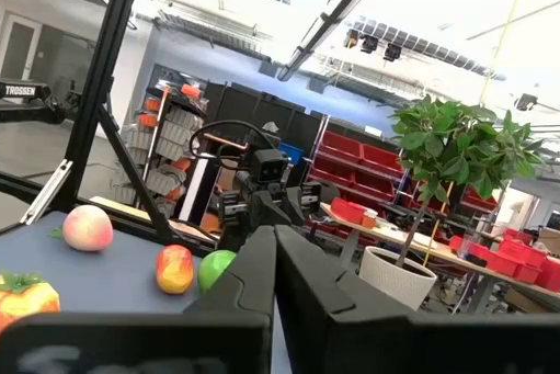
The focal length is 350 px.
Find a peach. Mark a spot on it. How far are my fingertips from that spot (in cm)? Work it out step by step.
Where the fingertips would meet: pixel (271, 238), depth ≈ 10.9 cm
Peach: pixel (88, 230), depth ≈ 55.2 cm
Forward = object depth − fingertip depth = 55.2 − 10.9 = 44.3 cm
Right of the fingertips ≈ -24.4 cm
Down from the fingertips ≈ 6.4 cm
Total distance = √(forward² + right² + down²) = √(44.3² + (-24.4)² + 6.4²) = 51.0 cm
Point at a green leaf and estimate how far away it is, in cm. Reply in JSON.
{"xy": [412, 142], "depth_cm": 60.2}
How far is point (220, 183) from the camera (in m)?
2.419
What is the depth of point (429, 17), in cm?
350.5
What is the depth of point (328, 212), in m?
2.631
